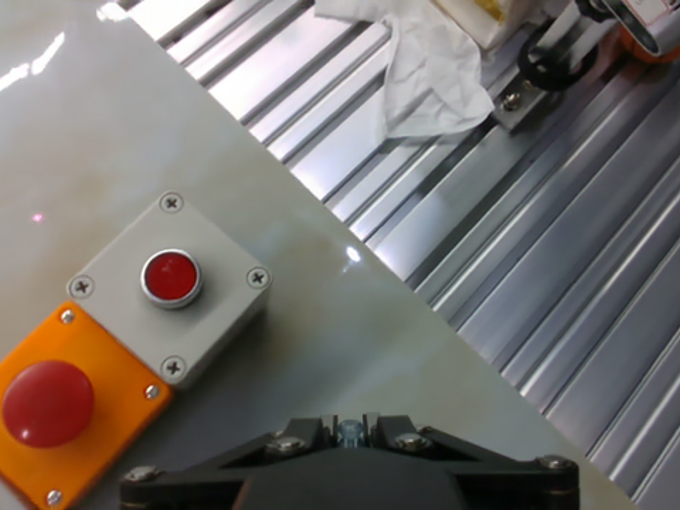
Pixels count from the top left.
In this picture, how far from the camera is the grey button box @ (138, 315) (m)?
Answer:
0.315 m
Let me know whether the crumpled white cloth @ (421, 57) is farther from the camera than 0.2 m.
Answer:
yes
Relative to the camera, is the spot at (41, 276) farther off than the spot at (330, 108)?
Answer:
no
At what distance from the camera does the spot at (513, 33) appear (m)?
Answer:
0.483 m
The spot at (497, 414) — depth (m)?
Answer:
0.411 m
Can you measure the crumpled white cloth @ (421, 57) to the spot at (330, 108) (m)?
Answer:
0.078 m
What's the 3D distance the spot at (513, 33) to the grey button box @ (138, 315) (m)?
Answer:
0.347 m
